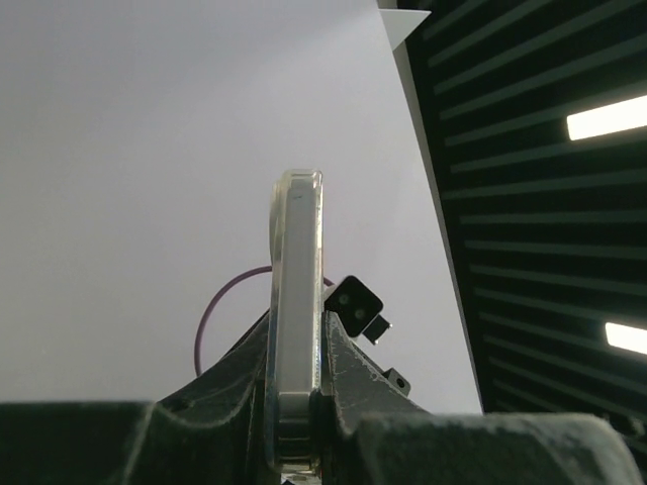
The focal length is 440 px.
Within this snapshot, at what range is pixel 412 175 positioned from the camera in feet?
3.007

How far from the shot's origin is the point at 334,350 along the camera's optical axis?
104 millimetres

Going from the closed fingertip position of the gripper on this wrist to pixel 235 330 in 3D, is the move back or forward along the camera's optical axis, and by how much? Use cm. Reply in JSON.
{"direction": "forward", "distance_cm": 63.0}

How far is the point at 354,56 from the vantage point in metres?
0.876

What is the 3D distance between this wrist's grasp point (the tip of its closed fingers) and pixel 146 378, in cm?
67.4

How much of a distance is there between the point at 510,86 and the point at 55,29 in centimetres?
203.4

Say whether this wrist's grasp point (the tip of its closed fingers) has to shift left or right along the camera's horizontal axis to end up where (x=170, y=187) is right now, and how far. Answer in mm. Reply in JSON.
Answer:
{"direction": "left", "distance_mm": 256}

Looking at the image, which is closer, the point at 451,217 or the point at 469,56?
the point at 469,56

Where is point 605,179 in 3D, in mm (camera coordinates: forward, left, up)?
(1934, -1272, 285)

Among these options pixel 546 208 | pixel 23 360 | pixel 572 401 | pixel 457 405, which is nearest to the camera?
pixel 23 360

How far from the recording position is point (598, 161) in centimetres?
193.4

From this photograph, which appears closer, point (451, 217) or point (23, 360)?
point (23, 360)

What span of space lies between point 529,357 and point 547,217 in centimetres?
95.5

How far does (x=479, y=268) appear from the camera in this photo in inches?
107.86

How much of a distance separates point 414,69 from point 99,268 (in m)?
2.414

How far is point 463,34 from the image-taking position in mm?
2293

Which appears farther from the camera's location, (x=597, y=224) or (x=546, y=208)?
(x=546, y=208)

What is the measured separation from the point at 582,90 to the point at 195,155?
182.6 centimetres

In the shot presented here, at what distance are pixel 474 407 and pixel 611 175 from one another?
1.495m

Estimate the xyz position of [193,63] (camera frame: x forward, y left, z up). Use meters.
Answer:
(0.765, 0.229, 0.315)

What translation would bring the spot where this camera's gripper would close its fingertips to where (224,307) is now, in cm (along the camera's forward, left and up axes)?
(62.4, 16.8, -9.0)

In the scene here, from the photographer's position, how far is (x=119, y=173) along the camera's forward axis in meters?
0.718

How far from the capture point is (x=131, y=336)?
71.7 centimetres

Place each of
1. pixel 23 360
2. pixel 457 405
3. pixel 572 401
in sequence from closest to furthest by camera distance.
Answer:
pixel 23 360, pixel 457 405, pixel 572 401

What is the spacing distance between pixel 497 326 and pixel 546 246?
736 mm

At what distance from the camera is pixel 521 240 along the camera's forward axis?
241.4 centimetres

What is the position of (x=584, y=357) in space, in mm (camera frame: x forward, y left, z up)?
(2351, -1439, -632)
